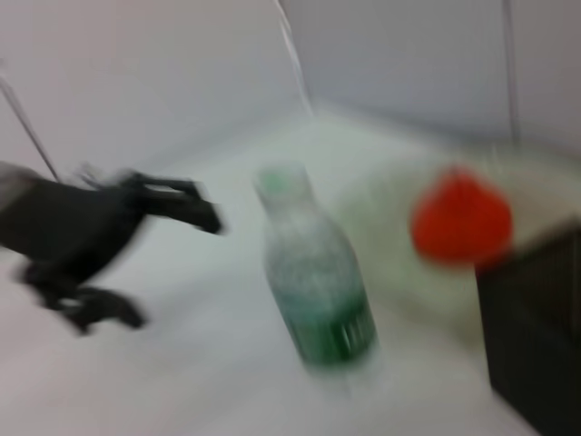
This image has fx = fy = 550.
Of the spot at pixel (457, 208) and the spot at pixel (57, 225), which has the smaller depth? The spot at pixel (57, 225) is nearer.
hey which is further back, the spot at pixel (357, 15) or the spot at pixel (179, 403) The spot at pixel (357, 15) is the farther one.
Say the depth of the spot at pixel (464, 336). The spot at pixel (464, 336) sits about 40.5cm away.
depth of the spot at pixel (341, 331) Its depth is about 35.3cm.
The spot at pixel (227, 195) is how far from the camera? It's about 70.8cm away.
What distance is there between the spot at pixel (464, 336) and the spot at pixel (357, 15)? Somewhere around 46.8cm.
